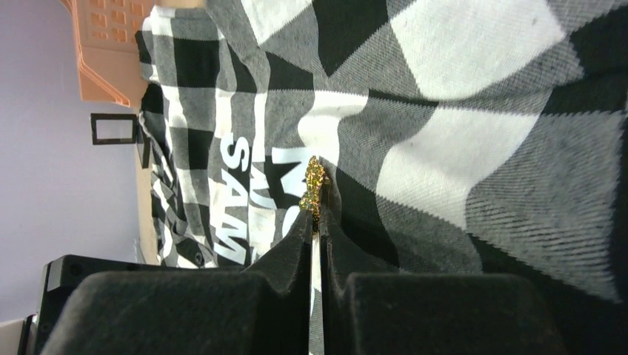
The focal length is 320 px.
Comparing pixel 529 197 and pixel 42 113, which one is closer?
pixel 529 197

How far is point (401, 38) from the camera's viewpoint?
0.113 metres

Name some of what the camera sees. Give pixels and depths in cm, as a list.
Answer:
- brooch (314,186): 15.0 cm

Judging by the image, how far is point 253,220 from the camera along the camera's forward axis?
0.236m

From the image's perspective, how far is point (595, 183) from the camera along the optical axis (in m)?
0.060

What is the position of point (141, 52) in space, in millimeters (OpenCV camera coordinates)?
(-222, -162, 395)

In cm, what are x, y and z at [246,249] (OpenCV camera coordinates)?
(-6.0, 5.4, 25.9)

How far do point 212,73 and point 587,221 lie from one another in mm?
268

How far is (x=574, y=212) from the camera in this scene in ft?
0.206

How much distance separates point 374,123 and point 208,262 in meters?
0.270

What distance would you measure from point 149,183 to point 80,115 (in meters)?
0.258

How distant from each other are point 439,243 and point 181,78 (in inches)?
9.92

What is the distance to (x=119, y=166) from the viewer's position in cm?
75.7

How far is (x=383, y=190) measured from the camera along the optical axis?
0.369 feet

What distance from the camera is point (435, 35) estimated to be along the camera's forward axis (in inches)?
4.01

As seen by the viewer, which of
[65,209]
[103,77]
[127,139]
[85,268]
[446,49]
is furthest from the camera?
[65,209]

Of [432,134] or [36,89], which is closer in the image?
[432,134]

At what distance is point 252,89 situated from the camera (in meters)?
0.215
